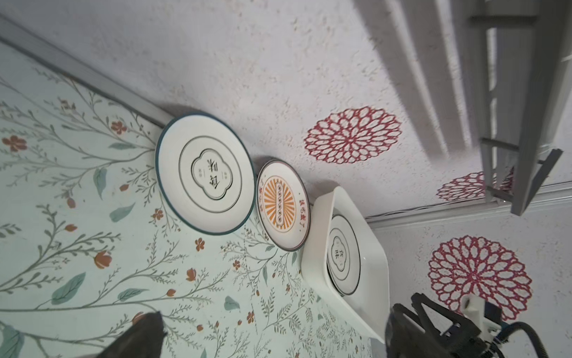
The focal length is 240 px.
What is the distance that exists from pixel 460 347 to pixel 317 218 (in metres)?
0.307

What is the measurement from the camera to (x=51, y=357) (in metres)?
0.189

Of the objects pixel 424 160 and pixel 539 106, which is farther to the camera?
pixel 424 160

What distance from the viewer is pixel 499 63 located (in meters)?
0.186

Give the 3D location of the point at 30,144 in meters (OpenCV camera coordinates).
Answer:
(-0.246, -0.030, 0.215)

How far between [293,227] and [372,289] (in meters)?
0.354

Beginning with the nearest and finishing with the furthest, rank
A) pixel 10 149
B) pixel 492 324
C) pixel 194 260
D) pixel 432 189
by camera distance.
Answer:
pixel 10 149, pixel 194 260, pixel 492 324, pixel 432 189

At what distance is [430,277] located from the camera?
71.7cm

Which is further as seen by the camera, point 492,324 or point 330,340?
point 330,340

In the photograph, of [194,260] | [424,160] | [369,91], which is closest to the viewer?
[194,260]

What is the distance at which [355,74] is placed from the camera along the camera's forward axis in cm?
32.6

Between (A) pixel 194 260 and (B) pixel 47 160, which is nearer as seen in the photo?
(B) pixel 47 160

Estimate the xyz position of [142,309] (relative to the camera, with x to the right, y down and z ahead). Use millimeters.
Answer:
(-163, 139, 254)

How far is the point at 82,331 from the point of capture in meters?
0.210

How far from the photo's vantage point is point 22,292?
0.610 ft

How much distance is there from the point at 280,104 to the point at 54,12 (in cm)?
27.2

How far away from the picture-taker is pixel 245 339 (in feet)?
1.155

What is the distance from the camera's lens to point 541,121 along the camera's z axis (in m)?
0.189

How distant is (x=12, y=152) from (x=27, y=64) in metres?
0.090

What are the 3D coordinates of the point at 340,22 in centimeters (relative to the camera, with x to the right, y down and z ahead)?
(5.8, -15.6, 26.5)

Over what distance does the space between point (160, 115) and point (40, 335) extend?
0.264 meters

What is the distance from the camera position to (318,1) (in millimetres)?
246

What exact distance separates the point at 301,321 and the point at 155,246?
324 mm
